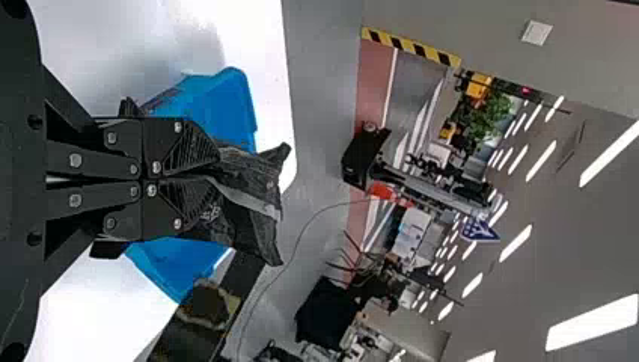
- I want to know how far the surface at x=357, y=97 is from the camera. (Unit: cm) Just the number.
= 314.9
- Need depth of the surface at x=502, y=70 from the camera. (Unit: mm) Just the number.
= 2186
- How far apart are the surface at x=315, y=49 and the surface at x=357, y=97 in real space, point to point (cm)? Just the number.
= 106.9
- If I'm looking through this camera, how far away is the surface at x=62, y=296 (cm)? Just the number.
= 40.4
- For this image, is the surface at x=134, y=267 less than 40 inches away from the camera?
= Yes
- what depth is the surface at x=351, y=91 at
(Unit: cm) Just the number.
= 295.5
